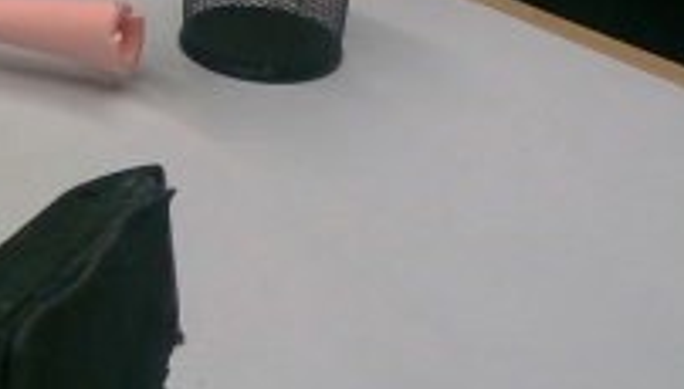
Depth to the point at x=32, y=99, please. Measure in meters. 0.312 m
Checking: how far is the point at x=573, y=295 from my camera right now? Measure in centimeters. 25.4 cm
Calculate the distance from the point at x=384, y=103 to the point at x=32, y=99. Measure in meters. 0.153 m
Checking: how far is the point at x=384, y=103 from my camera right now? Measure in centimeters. 35.5 cm
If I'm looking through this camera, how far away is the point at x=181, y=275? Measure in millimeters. 238 mm
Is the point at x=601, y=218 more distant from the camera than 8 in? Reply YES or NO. YES
